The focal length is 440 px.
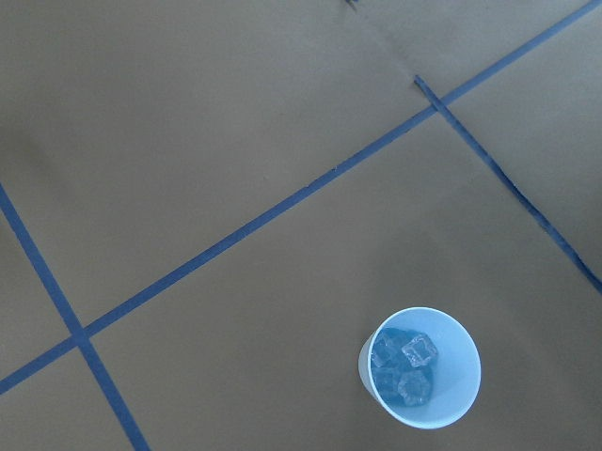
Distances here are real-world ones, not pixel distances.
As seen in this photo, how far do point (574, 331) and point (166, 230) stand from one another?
1.240 ft

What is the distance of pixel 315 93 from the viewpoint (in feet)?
1.47

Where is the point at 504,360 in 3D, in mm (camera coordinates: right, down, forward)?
(177, 116, 381)

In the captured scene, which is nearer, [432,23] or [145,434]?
[145,434]

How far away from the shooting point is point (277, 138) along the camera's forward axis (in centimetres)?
43.0

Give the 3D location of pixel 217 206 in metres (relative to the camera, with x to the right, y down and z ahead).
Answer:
(-0.077, -0.020, 0.404)

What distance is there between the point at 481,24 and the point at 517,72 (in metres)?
0.07

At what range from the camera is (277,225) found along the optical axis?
403mm

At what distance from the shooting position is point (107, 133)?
0.42 m

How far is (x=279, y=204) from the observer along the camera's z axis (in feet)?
1.34

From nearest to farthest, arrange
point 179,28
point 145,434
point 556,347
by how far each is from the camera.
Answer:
point 145,434 → point 556,347 → point 179,28

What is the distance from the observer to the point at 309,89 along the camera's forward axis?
0.45 metres

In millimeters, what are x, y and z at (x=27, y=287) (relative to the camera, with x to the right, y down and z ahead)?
(-232, 51, 370)

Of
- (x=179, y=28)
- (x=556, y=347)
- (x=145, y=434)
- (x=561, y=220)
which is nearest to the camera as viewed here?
(x=145, y=434)

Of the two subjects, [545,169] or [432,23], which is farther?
[432,23]

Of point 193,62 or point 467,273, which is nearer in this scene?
point 467,273

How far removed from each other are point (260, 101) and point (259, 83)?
0.02m

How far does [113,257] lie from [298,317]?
17.0 cm

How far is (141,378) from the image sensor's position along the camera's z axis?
0.35m

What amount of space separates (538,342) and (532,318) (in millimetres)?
21

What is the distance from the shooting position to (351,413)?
35.9 centimetres

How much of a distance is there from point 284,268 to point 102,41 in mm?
302

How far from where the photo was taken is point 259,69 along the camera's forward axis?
45.2 cm
